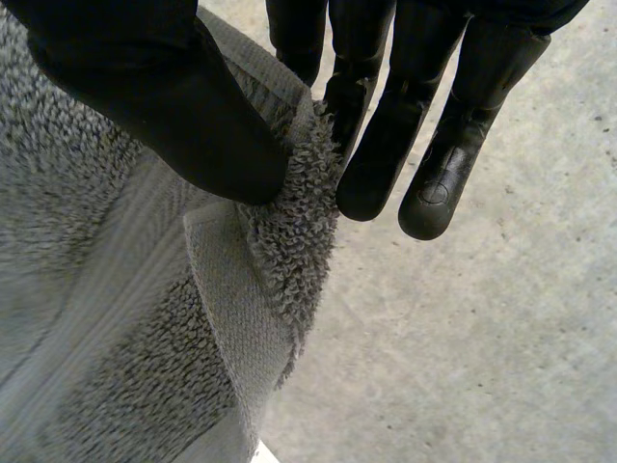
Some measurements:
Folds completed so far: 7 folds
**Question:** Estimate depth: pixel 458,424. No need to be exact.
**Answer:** 27 inches

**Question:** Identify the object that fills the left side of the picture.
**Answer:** It is a grey towel.

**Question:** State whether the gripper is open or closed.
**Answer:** Closed on the fabric

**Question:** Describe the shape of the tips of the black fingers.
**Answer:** Rounded

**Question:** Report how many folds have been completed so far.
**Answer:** 7 folds

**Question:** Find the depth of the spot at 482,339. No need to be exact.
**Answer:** 26 inches

